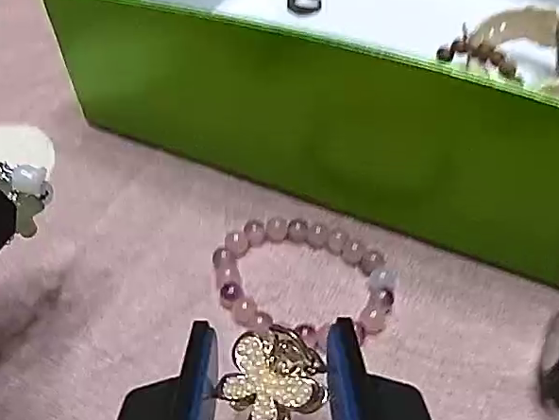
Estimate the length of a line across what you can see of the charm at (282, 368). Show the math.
Physical size: about 1.9 cm
Opposite edges: (248, 410), (304, 342)
Apparent size = sqrt((304 - 248)^2 + (410 - 342)^2) = 88 px
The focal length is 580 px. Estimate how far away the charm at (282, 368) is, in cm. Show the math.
Depth = focal length * physical size / apparent size = 580 * 1.9 / 88 = 12.5 cm
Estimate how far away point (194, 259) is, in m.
0.20
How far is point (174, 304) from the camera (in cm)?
19.1
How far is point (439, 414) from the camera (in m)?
0.16
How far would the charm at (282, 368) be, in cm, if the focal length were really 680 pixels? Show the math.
Depth = focal length * physical size / apparent size = 680 * 1.9 / 88 = 14.7 cm
